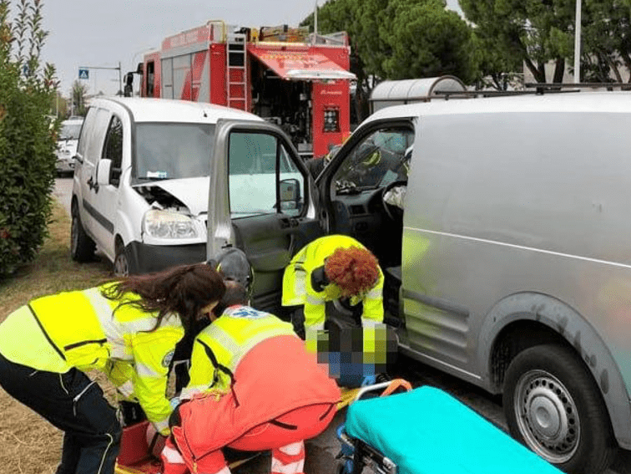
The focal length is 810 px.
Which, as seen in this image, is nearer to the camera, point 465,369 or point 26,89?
point 465,369

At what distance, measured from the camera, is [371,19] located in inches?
1500

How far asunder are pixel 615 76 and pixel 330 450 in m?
24.3

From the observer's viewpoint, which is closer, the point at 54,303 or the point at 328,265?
the point at 54,303

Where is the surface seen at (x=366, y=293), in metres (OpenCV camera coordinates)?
(0.28, 0.31, 4.47)

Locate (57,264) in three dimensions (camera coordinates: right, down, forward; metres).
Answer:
(-2.90, 0.31, 9.36)

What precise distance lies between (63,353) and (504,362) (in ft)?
7.15

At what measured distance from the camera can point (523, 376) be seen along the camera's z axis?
3.89 metres

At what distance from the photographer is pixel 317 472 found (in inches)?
159

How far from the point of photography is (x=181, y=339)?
3.29 metres

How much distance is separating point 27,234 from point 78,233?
1160 millimetres

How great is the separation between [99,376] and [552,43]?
69.0ft

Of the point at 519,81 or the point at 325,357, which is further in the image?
the point at 519,81

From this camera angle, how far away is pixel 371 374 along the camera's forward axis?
4.39 metres

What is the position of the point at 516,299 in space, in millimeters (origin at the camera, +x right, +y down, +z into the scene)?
(966, 301, 3847)

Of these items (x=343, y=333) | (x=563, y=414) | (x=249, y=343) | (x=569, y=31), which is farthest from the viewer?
(x=569, y=31)

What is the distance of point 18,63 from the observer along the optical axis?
322 inches

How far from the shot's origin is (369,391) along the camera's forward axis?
3.92 metres

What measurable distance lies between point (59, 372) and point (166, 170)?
469cm

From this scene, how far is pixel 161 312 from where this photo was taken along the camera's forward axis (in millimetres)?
3181

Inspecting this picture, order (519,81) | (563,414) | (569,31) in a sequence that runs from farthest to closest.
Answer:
(519,81)
(569,31)
(563,414)

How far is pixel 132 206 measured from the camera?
714 centimetres

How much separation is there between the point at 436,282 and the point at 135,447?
1.77 metres
